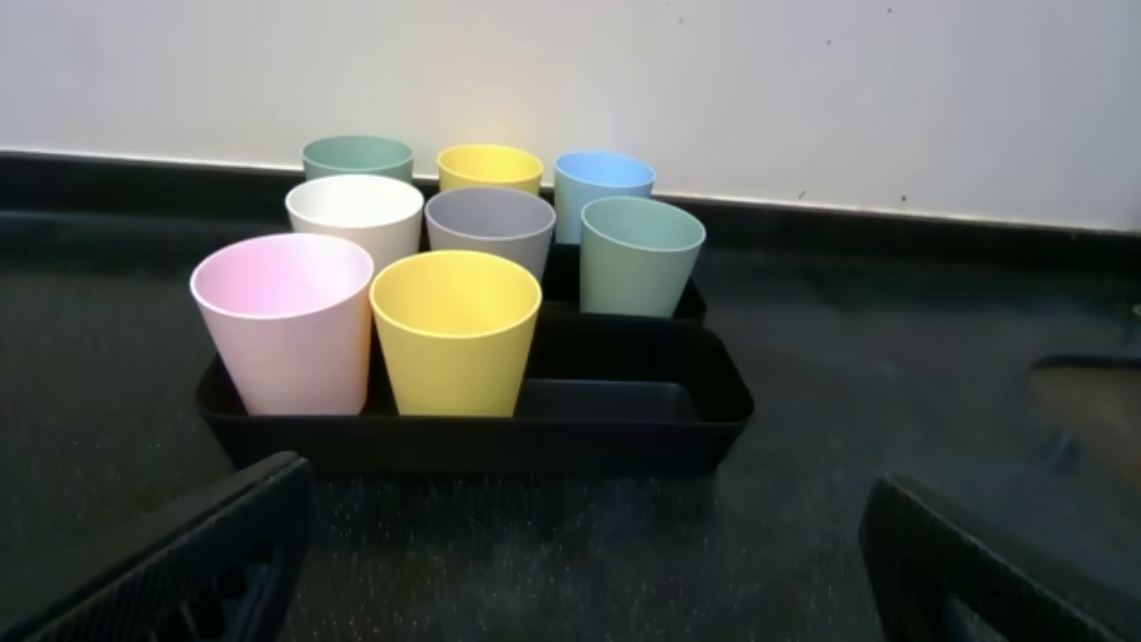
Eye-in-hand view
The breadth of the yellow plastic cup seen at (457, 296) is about 6.8 centimetres.
